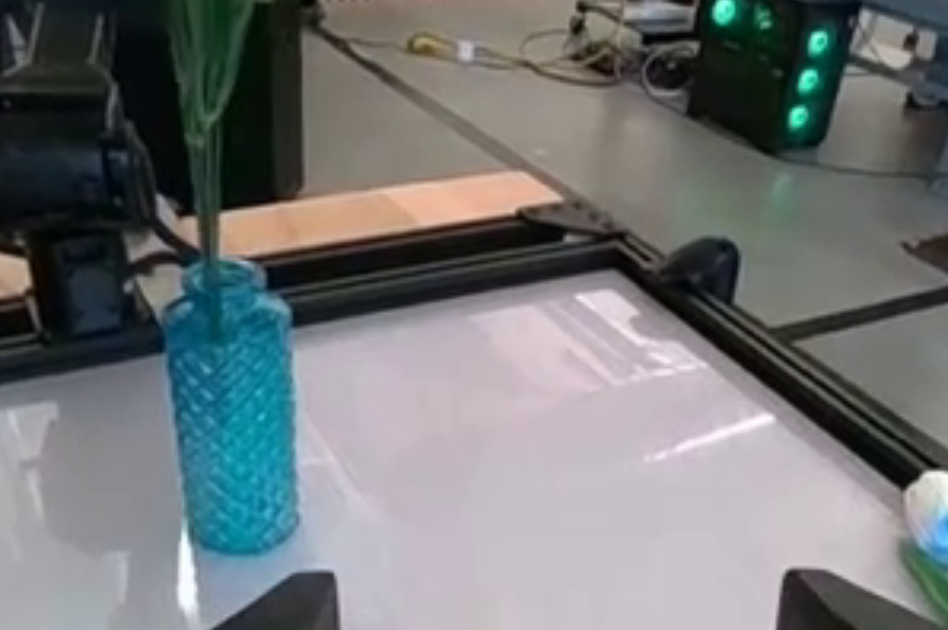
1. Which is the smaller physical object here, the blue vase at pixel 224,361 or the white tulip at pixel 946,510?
white tulip
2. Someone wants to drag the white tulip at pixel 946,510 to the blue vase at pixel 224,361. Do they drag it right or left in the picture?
left
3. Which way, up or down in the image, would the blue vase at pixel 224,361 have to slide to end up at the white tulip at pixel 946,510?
down
